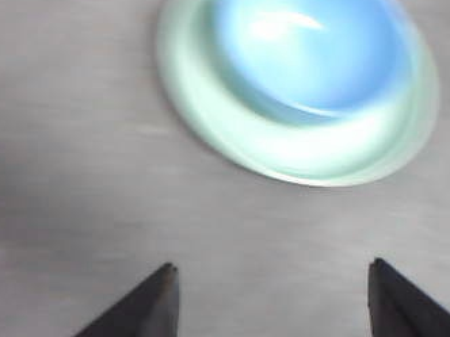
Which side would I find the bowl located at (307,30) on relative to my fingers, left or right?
right
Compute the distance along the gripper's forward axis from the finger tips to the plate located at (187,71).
312 mm
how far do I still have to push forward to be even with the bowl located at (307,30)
378 mm
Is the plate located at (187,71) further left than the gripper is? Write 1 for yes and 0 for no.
1
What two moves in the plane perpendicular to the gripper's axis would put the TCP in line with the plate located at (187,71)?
left 63 mm and down 39 mm
